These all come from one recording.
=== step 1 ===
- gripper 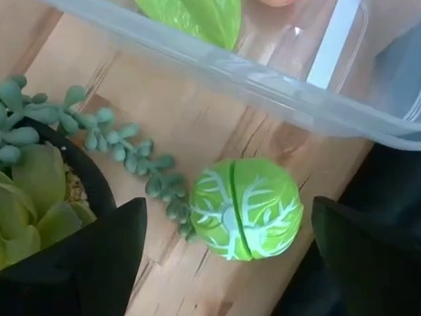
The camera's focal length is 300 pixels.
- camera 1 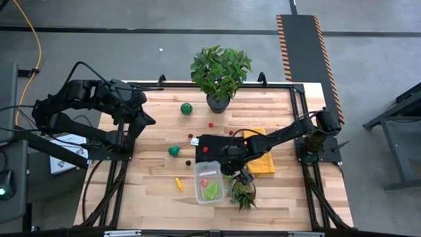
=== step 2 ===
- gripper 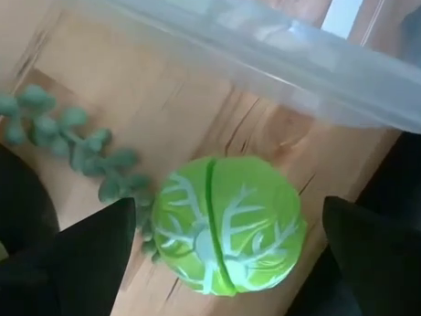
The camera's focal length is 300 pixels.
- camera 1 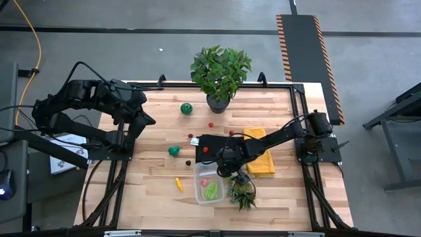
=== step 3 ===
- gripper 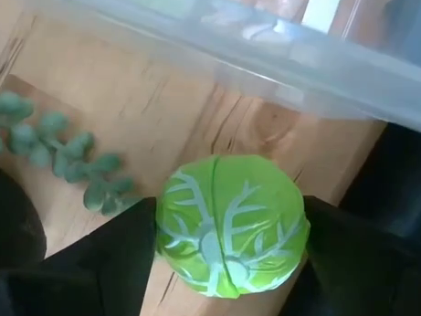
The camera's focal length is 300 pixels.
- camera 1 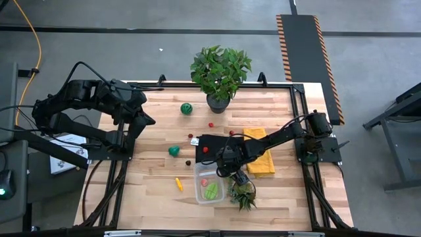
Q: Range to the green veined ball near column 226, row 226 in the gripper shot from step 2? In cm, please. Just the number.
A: 9.0
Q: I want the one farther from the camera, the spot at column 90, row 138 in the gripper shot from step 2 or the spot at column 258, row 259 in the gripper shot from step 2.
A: spot at column 90, row 138 in the gripper shot from step 2
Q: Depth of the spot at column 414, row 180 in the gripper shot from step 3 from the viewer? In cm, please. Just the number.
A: 10.7
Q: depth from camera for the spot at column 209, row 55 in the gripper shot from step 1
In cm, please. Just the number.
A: 8.4
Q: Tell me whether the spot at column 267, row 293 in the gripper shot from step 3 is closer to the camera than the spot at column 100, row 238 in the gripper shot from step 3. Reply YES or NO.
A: NO
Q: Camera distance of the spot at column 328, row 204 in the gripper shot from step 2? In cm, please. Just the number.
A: 10.3
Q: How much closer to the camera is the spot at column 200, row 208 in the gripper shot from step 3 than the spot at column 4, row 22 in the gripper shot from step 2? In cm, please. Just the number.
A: 4.1
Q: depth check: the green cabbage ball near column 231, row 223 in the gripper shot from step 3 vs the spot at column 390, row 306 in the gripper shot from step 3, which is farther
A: green cabbage ball near column 231, row 223 in the gripper shot from step 3
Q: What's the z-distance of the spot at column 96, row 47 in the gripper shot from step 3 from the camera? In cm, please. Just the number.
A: 12.3
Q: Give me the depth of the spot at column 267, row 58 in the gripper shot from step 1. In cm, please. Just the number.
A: 17.0
